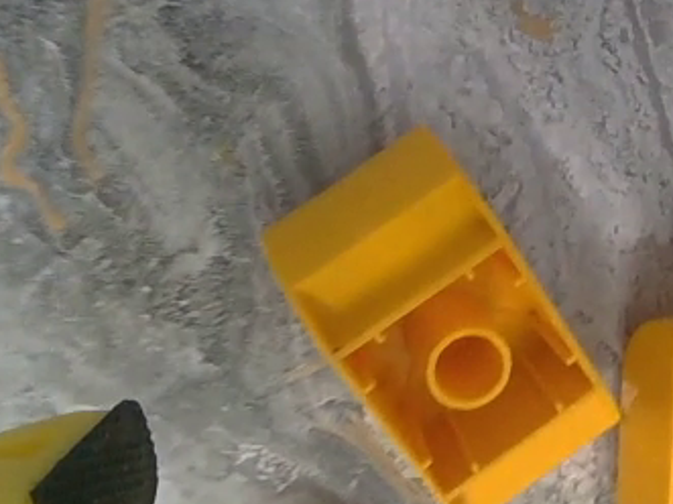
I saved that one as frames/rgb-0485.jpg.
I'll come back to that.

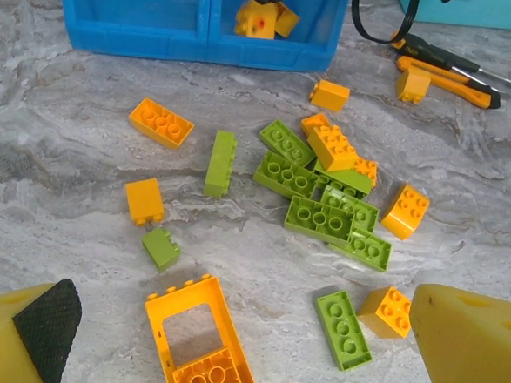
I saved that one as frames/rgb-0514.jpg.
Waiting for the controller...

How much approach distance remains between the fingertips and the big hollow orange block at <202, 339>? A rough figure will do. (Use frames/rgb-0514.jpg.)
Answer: 5 inches
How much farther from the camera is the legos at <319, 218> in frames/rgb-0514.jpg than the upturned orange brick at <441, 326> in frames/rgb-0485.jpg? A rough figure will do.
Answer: 9 inches
